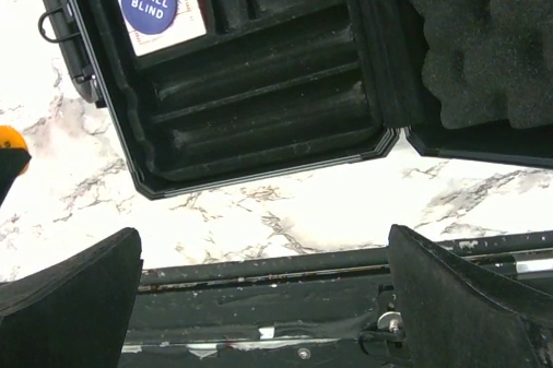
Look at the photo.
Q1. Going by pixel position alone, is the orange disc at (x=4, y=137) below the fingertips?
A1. No.

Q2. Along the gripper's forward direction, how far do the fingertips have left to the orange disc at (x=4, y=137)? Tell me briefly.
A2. Still 20.0 cm.

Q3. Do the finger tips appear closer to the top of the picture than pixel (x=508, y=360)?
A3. Yes.

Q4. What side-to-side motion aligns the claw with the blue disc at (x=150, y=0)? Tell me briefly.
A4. 9.3 cm left or so.

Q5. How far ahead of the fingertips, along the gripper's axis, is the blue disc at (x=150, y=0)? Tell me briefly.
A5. Looks like 23.5 cm.

